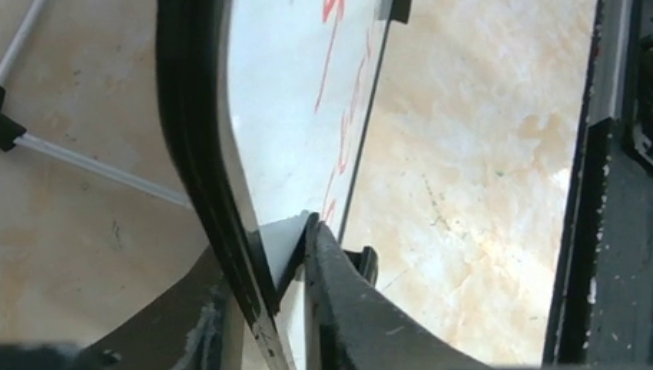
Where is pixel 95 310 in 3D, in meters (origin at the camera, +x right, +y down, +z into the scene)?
(-0.082, 0.045, 0.215)

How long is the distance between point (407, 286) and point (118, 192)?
0.477ft

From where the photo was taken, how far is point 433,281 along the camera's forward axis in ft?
1.032

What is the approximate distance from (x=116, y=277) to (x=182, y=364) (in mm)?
161

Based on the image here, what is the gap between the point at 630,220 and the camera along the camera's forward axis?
431 millimetres

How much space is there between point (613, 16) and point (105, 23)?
1.395ft

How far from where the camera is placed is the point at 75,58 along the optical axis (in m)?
0.236

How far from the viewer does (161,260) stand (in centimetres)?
23.5

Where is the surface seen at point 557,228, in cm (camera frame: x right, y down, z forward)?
(13.9, 2.6, 38.8)

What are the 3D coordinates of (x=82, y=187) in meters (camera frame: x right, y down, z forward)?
(-0.091, 0.001, 0.224)

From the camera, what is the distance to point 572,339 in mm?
365

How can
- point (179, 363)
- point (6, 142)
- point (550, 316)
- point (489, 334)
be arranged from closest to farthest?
1. point (179, 363)
2. point (6, 142)
3. point (489, 334)
4. point (550, 316)

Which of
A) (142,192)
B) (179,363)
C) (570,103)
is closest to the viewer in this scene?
(179,363)

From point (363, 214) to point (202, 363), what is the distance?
0.213m

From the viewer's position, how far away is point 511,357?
33.3 centimetres

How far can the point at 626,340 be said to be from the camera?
1.274 ft

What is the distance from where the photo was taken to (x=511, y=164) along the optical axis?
0.380 m

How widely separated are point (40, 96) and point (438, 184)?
0.205 metres

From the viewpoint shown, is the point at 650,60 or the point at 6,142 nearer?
the point at 6,142

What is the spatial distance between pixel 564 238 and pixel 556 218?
0.013 meters

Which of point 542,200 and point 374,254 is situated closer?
point 374,254

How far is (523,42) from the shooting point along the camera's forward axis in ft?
1.413
